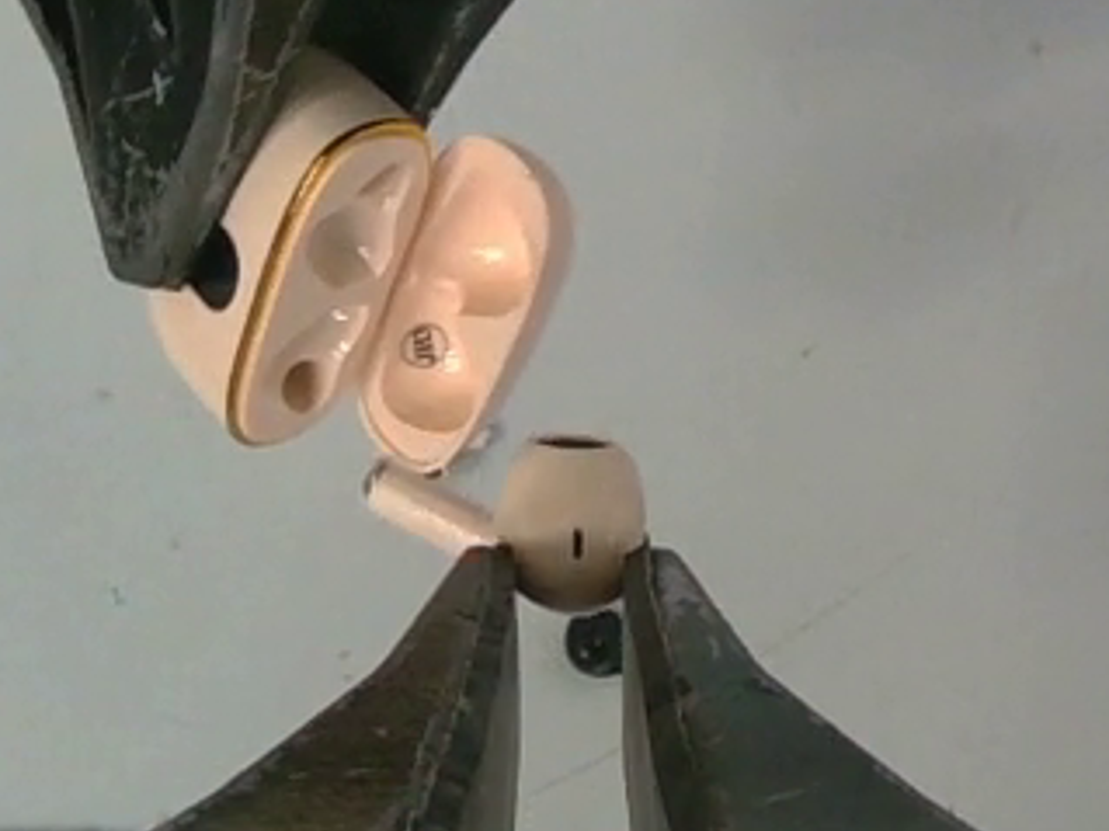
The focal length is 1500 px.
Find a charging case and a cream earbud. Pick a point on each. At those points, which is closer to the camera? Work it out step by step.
Charging case: pixel (405, 241), depth ≈ 19.7 cm
Cream earbud: pixel (568, 519), depth ≈ 14.4 cm
Comparison: 14.4 < 19.7
Answer: cream earbud
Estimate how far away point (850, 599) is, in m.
0.425
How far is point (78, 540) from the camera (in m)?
0.360
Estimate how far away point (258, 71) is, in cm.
16.9
